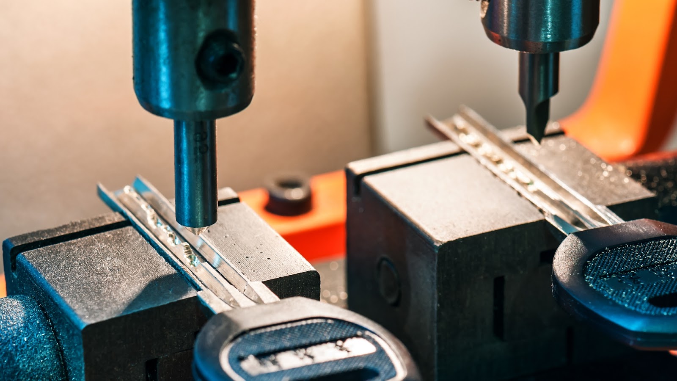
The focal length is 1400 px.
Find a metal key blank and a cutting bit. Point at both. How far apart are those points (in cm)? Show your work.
Metal key blank: at (261, 313), depth ≈ 18.0 cm
Cutting bit: at (196, 174), depth ≈ 18.3 cm
Gap across the image ≈ 2.0 cm
Depth gap = 18.3 − 18.0 = 0.3 cm
Total distance = √(gap across the image² + depth gap²) = √(2.0² + 0.3²) = 2.0 cm
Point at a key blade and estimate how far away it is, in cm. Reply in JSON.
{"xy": [521, 173], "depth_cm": 23.2}
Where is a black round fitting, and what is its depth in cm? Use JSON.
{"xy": [219, 60], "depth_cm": 17.1}
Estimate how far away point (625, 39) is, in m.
0.324
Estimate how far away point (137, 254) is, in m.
0.203
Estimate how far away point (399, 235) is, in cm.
22.2
